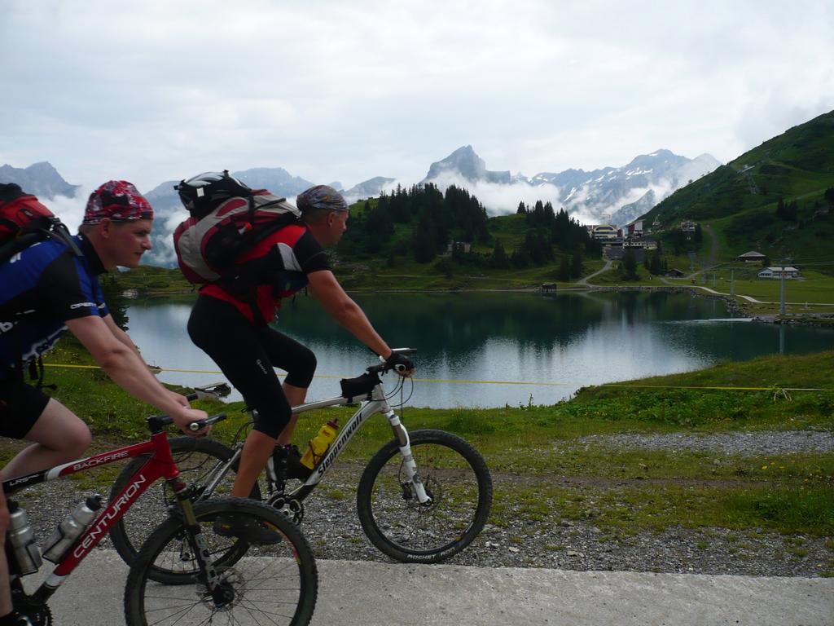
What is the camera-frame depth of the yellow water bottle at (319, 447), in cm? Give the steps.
Edge pixels: (337, 419), (304, 465)
Actual span parallel to the image plane ≈ 43.4 cm
Span in the image = √((337 − 304)² + (465 − 419)²) = 57 px
Focal length ≈ 620 px
Depth = focal length × actual span ÷ span in the image = 620 × 43.4 ÷ 57 = 472.1 cm
